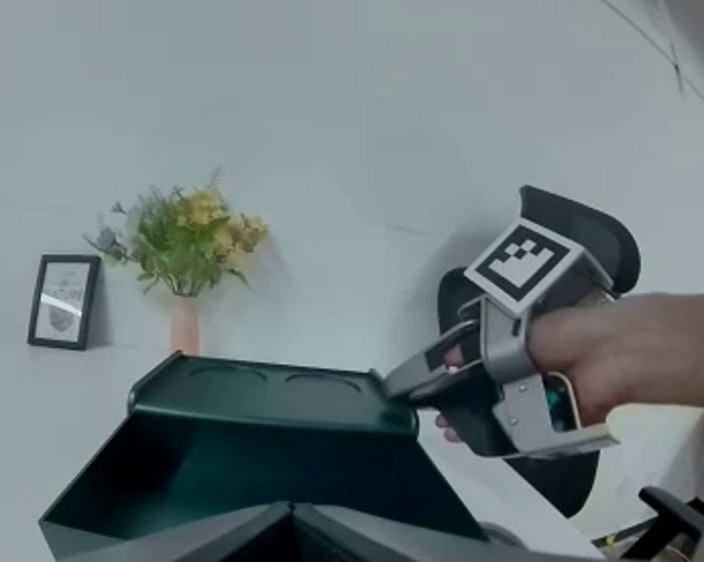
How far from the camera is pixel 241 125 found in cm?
59.5

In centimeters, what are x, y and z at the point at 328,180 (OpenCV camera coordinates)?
(-4.3, -20.7, 63.8)

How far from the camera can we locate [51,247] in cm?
49.2

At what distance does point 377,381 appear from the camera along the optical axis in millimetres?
343

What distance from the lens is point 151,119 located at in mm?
549

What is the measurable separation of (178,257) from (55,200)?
0.430 meters

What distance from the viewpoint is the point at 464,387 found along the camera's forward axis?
0.836ft

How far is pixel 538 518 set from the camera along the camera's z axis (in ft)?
0.762

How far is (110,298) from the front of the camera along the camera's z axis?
526 mm

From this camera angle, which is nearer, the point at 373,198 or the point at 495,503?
the point at 495,503

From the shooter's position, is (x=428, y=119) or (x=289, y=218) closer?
(x=289, y=218)

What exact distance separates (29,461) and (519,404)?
0.411 metres

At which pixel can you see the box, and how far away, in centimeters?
[257,387], 27.0 centimeters

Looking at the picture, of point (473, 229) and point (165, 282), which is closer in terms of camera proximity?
point (165, 282)

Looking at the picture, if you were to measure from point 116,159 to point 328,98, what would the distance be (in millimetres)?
462

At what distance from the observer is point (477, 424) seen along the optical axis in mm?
241

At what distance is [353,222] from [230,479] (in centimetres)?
53.9

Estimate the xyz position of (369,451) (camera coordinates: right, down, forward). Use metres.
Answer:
(0.019, 0.137, 0.228)
